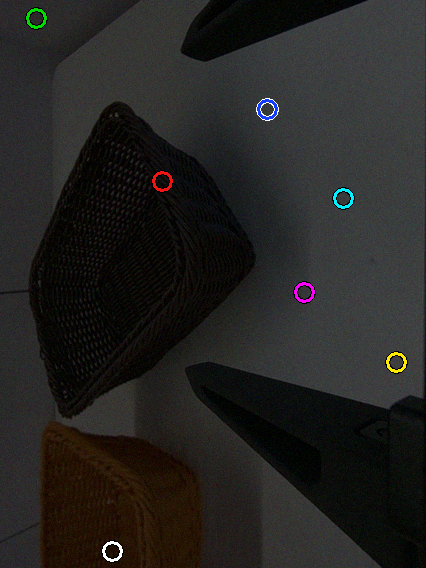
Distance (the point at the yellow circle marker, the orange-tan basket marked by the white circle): 43.9 cm
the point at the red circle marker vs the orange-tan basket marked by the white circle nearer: the point at the red circle marker
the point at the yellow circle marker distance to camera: 25.2 cm
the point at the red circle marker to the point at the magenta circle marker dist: 13.2 cm
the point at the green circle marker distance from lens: 51.3 cm
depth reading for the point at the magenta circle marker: 29.7 cm
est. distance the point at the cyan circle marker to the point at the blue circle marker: 10.0 cm
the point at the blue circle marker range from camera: 30.4 cm
